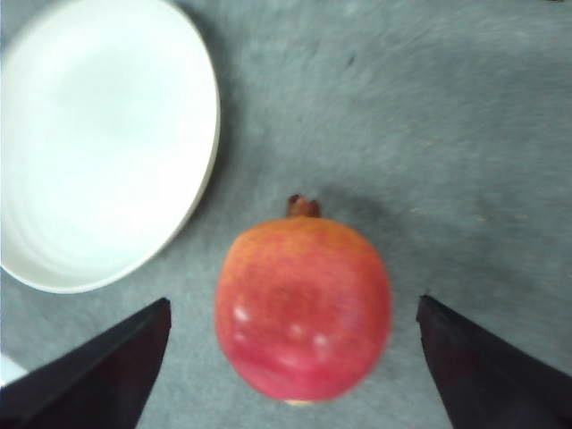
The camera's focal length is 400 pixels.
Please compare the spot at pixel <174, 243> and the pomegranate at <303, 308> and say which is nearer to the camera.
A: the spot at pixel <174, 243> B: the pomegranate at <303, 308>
B
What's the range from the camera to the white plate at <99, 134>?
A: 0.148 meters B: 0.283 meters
B
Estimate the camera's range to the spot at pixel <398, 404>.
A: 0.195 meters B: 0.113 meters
A
